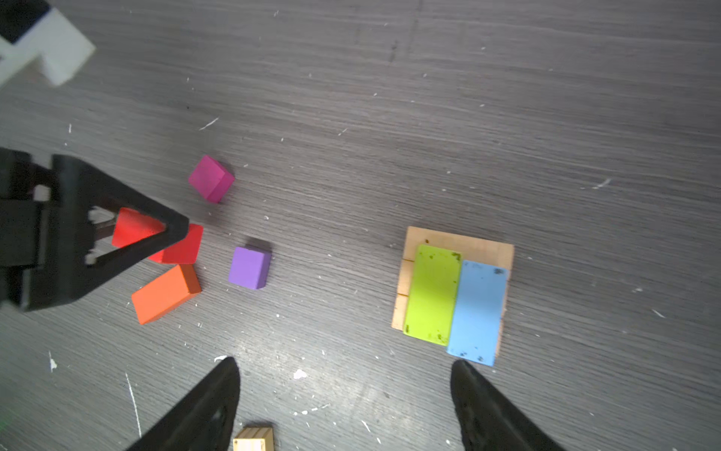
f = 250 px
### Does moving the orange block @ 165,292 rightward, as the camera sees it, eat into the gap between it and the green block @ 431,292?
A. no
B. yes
B

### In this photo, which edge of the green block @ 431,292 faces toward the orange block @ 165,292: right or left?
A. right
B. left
B

